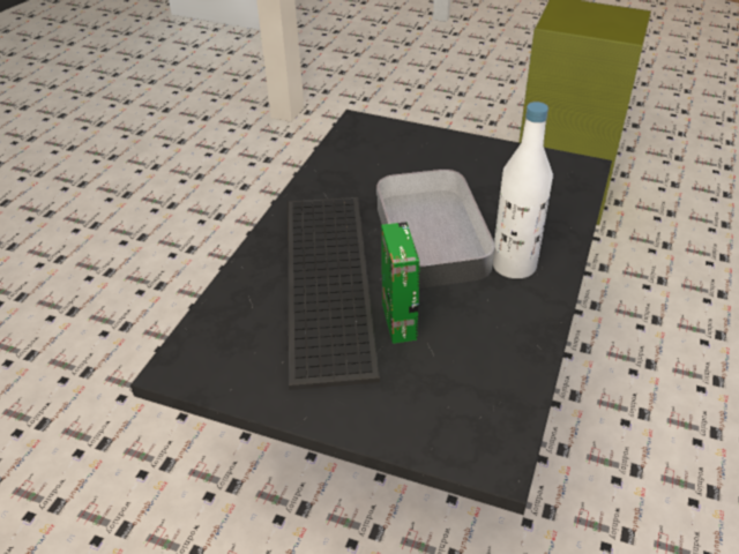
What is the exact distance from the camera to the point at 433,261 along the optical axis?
1.286m

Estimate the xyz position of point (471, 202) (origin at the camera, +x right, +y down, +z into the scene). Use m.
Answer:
(0.182, -0.133, 1.343)

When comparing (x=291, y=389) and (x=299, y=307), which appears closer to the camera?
(x=291, y=389)

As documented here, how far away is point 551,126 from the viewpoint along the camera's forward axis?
7.817ft

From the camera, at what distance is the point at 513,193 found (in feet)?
3.766

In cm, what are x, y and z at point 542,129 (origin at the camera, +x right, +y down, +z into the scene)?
(25.1, -21.4, 109.1)

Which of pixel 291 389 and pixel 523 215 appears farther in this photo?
pixel 523 215

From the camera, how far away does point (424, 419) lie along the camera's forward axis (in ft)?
3.440

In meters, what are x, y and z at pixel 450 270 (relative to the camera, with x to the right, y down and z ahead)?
(0.133, -0.010, 1.228)

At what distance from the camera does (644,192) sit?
2701 mm

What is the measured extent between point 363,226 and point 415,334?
0.291 meters

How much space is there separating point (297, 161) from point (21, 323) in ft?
3.668

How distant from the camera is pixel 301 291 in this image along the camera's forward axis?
1.218 meters

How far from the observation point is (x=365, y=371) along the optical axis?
1093 mm

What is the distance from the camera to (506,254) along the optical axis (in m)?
1.230

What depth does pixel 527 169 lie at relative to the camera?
1.121 meters

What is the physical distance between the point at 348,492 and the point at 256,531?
229mm

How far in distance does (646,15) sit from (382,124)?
1136mm

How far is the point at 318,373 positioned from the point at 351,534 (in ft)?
2.633

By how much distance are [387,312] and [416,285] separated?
0.104 metres
